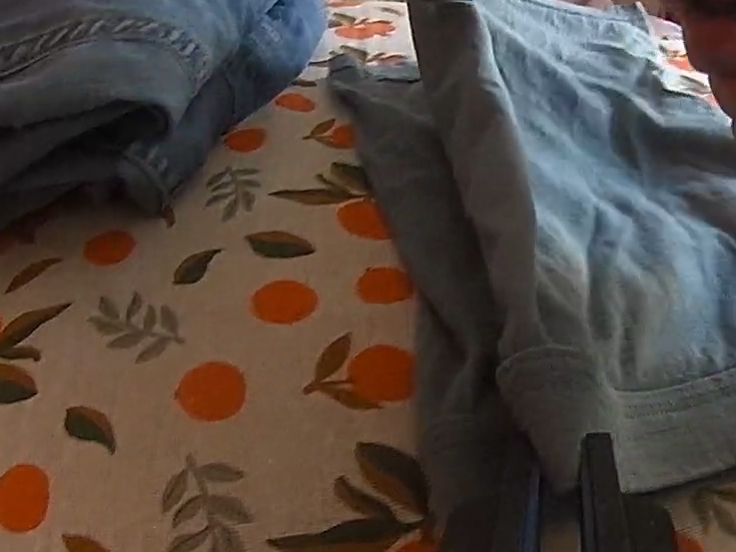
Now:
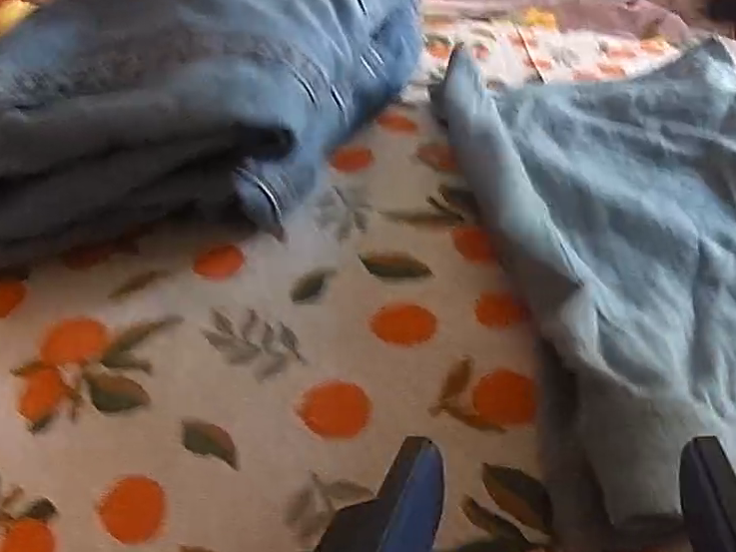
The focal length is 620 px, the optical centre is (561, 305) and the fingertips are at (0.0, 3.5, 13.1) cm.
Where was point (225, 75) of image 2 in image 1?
[106, 58]
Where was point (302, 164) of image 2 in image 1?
[187, 144]
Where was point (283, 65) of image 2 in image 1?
[163, 45]
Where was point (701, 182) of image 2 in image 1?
[606, 148]
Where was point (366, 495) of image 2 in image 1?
[237, 477]
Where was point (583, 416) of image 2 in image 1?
[469, 390]
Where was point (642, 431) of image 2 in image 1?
[536, 402]
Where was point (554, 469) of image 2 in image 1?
[430, 446]
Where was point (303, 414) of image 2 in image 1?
[179, 397]
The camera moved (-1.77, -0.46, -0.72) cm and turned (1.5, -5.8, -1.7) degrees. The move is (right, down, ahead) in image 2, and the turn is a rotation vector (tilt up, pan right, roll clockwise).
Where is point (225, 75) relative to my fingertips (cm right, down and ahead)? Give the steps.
In image 1: (106, 58)
Lens distortion: too large to triangulate
Estimated depth: about 15.3 cm
Right of the camera: about -9.9 cm
Down from the camera: about -6.8 cm
Offset = (right, down, depth) - fingertips = (-9.9, -6.8, 15.3) - (0.0, 3.5, 13.1) = (-9.9, -10.3, 2.2) cm
Is that point where the fingertips would close? no
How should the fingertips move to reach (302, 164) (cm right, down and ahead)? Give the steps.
In image 1: (187, 144)
Lens distortion: too large to triangulate
Estimated depth: about 21.4 cm
Right of the camera: about -9.8 cm
Down from the camera: about -5.3 cm
Offset = (right, down, depth) - fingertips = (-9.8, -5.3, 21.4) - (0.0, 3.5, 13.1) = (-9.8, -8.8, 8.3) cm
Is that point where the fingertips would close? no
